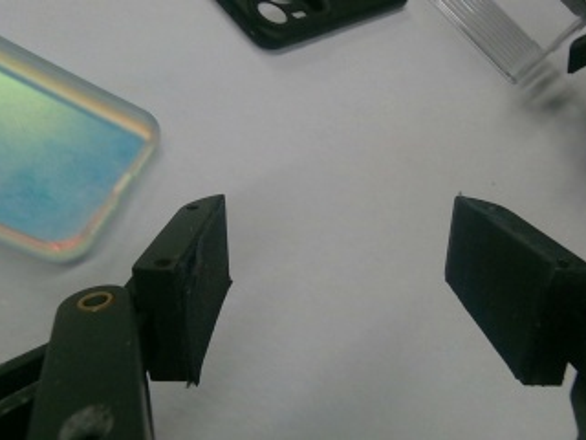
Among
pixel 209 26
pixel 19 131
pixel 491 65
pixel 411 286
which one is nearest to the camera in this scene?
pixel 19 131

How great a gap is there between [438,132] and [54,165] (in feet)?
0.72

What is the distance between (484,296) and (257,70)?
18.0cm

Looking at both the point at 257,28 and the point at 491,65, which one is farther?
the point at 491,65

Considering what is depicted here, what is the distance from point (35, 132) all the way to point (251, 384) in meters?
0.13

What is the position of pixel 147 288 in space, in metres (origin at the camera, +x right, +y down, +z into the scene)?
(-0.026, 0.012, 0.071)

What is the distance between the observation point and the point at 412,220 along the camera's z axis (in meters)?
0.22

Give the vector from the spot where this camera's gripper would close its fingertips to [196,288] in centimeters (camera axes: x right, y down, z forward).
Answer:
(-3.1, 1.2, -3.1)

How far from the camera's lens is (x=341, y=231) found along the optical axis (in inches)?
7.73

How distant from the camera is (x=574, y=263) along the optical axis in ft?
0.23

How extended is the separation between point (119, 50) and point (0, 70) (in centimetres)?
5.1

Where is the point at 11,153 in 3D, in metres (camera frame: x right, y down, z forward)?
(-0.108, -0.026, 0.154)

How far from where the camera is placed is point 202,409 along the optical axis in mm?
140

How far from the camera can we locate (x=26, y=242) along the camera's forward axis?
0.466ft

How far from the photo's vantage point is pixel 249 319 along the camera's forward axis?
160 mm

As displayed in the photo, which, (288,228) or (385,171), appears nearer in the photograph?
(288,228)

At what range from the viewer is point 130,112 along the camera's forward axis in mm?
181

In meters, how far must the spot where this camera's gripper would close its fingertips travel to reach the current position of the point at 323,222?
0.08

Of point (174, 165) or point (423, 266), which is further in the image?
point (423, 266)

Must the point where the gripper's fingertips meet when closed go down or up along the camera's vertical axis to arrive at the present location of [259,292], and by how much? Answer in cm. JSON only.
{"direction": "down", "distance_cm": 2.8}

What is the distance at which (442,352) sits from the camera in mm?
188

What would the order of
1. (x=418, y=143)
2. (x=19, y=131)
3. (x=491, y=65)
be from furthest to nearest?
(x=491, y=65)
(x=418, y=143)
(x=19, y=131)

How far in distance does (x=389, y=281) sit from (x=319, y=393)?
0.07m

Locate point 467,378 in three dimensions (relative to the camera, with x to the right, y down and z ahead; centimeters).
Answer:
(8.3, 7.5, 18.7)

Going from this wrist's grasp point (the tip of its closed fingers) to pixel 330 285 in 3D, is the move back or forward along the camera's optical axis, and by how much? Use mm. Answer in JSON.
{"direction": "forward", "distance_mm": 70}

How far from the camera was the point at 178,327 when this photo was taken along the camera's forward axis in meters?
0.07

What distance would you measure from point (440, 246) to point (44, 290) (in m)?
0.18
